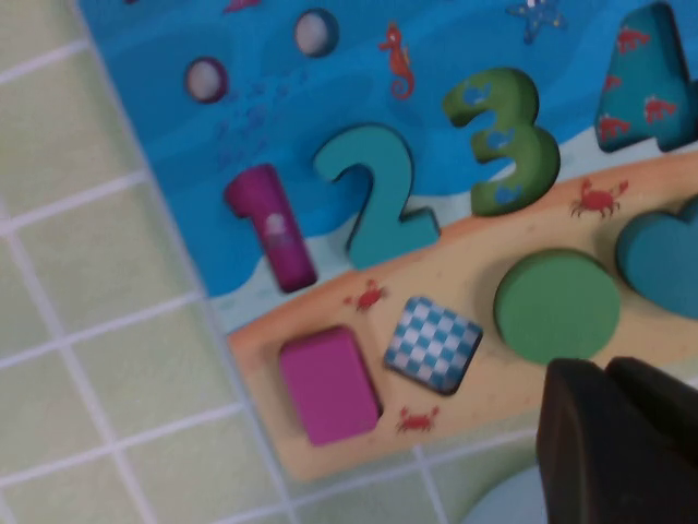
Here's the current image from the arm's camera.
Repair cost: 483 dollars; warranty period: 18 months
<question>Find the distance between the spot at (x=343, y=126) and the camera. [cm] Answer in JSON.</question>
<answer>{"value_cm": 18.7}</answer>
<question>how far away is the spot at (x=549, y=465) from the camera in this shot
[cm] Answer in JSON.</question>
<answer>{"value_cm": 11.2}</answer>
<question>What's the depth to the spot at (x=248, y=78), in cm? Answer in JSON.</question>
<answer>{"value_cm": 18.8}</answer>
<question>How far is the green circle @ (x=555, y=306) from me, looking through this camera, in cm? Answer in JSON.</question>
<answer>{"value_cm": 19.2}</answer>
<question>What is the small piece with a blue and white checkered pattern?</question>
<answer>A square puzzle piece</answer>
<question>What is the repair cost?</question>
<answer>The repair cost is 483 dollars.</answer>
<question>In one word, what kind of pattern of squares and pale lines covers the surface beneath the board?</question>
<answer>Tiles</answer>
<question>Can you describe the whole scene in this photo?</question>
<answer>A colorful children's puzzle board with a sea theme lies on a pale tiled surface, holding raised number pieces and several shape pieces. Small sea creatures such as crabs and a seahorse are printed on it. Dark gripper parts and part of a pale blue object show near the bottom right.</answer>
